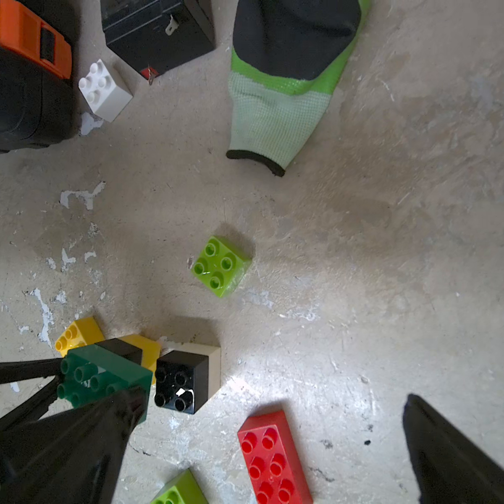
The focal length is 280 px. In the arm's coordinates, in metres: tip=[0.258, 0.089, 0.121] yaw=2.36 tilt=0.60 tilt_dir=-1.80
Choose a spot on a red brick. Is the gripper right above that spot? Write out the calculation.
Red brick: pixel (272, 458)
Where the gripper would land: (315, 334)
Offset right in the image ≈ -0.026 m
Offset up in the image ≈ -0.078 m
Image right, in the arm's axes = (cos(yaw), sin(yaw)) = (cos(2.36), sin(2.36)) = (-0.710, 0.704)
Image up, in the arm's axes = (-sin(yaw), cos(yaw)) = (-0.704, -0.710)
Move = offset right * image right + offset up * image up = -0.026 * (-0.710, 0.704) + (-0.078) * (-0.704, -0.710) = (0.073, 0.037) m
Goal = tip + move = (0.258, 0.089) + (0.073, 0.037) = (0.331, 0.126) m
Length of the move = sqrt(0.073^2 + 0.037^2) = 0.082 m
Lined up (within 0.02 m)? 0.082 >= 0.02, so no
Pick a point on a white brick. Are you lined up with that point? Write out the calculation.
White brick: pixel (104, 89)
Where the gripper would land: (315, 334)
Offset right in the image ≈ -0.177 m
Offset up in the image ≈ 0.185 m
Image right, in the arm's axes = (cos(yaw), sin(yaw)) = (cos(2.36), sin(2.36)) = (-0.710, 0.704)
Image up, in the arm's axes = (-sin(yaw), cos(yaw)) = (-0.704, -0.710)
Move = offset right * image right + offset up * image up = -0.177 * (-0.710, 0.704) + 0.185 * (-0.704, -0.710) = (-0.005, -0.256) m
Goal = tip + move = (0.258, 0.089) + (-0.005, -0.256) = (0.253, -0.167) m
Length of the move = sqrt((-0.005)^2 + (-0.256)^2) = 0.256 m
Lined up (within 0.02 m)? 0.256 >= 0.02, so no
